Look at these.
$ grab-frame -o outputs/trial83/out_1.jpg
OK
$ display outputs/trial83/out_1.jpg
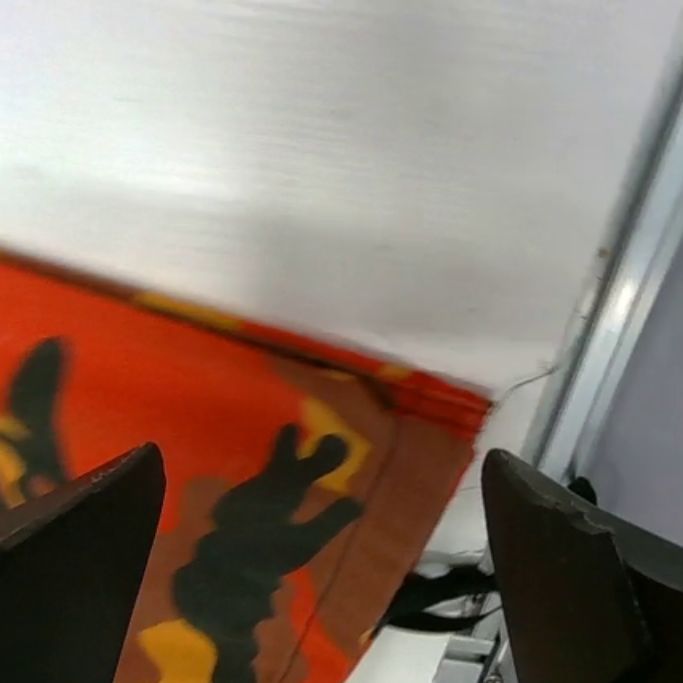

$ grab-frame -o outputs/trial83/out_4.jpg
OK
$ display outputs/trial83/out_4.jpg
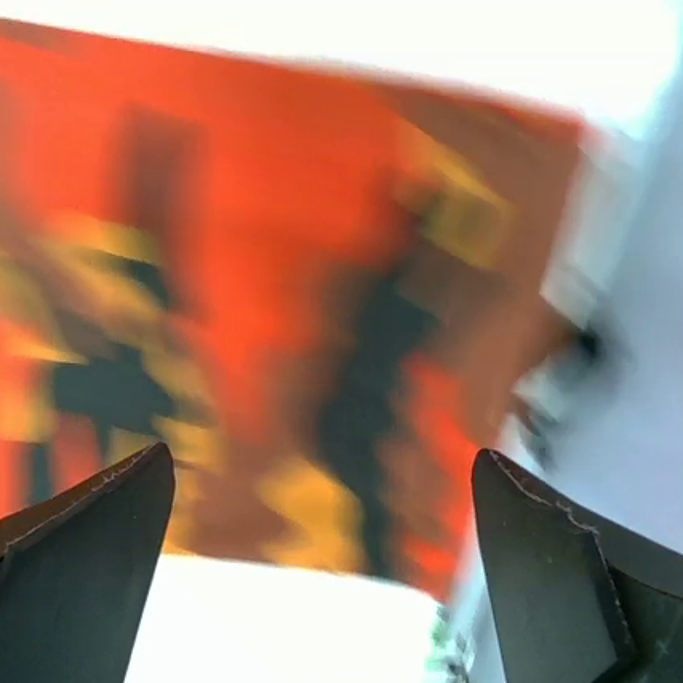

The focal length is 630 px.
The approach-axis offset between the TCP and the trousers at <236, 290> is 3.2 inches.
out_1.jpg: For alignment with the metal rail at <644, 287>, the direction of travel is right.
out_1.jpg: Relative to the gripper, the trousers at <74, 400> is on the left.
